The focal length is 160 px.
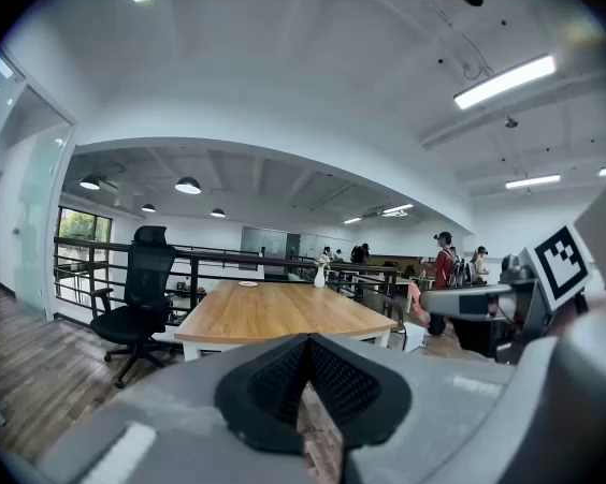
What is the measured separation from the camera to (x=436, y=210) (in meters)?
2.488

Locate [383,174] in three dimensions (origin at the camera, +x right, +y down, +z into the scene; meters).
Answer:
(1.132, -0.970, 2.076)

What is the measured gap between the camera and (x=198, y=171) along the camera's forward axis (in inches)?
182.12

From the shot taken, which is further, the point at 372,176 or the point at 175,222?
the point at 175,222

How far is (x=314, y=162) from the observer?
1.775 metres

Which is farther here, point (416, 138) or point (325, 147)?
point (416, 138)

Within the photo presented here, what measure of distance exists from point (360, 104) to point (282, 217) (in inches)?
201.31

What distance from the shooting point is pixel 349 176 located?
1.979 metres

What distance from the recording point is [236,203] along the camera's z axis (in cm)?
614.4

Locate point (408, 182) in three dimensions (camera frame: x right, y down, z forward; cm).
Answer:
(170.2, -96.9, 226.9)

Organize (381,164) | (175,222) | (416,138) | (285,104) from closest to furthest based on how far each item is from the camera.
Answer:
(285,104) < (381,164) < (416,138) < (175,222)

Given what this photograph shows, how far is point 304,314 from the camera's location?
0.785m

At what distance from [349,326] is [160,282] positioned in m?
1.431

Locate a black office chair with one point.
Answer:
(139, 293)

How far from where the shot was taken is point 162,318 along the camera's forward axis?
86.9 cm

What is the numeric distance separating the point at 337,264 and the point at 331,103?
2206 millimetres

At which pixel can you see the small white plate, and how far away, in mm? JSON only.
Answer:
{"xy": [247, 283], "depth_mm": 1270}

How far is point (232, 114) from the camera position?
58.11 inches

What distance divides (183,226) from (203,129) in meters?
5.711
